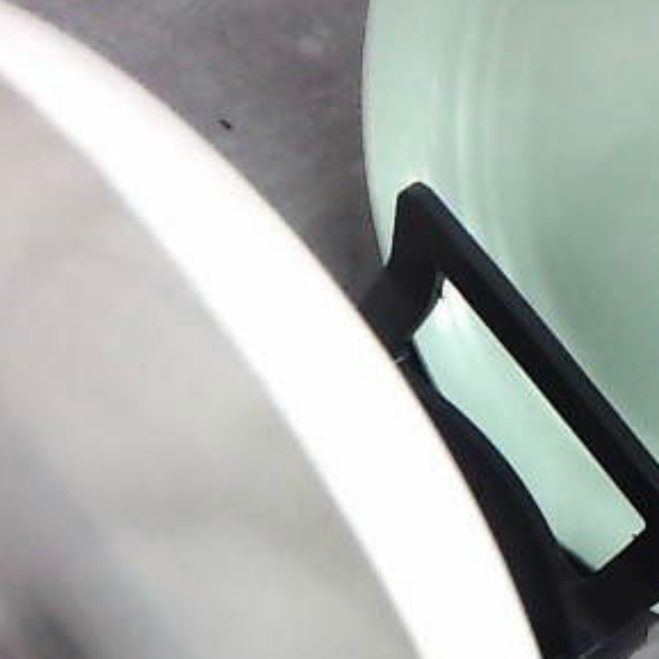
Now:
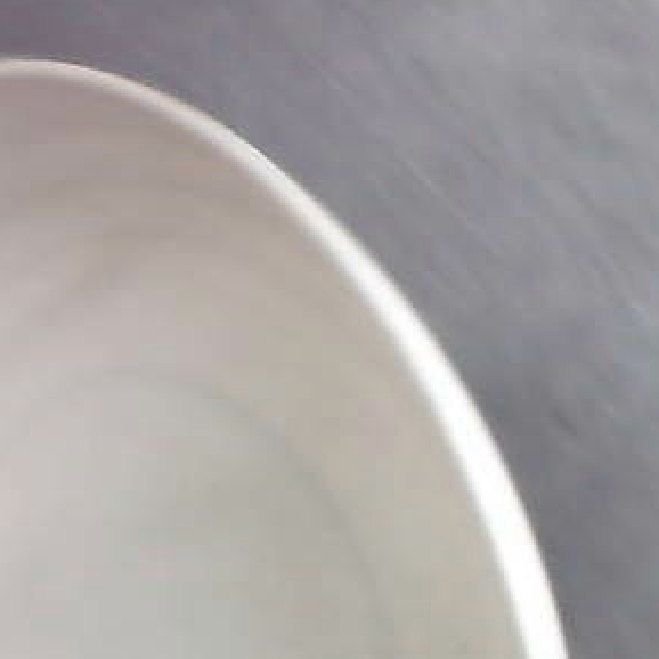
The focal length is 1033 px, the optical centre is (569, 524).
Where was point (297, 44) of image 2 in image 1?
out of view
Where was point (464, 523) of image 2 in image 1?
moved
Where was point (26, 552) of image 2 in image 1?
out of view
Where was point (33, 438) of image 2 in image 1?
out of view
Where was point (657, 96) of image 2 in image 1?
out of view
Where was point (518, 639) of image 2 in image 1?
moved
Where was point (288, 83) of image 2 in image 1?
out of view
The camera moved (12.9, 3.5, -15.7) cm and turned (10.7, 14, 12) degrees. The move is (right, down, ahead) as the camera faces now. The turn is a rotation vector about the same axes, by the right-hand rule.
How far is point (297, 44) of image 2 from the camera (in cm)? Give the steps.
Same point in image 1: out of view, so can't triangulate
Estimated depth ≈ 63.4 cm
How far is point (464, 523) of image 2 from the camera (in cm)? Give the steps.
Same point in image 1: it moved, so can't triangulate
Estimated depth ≈ 13.8 cm
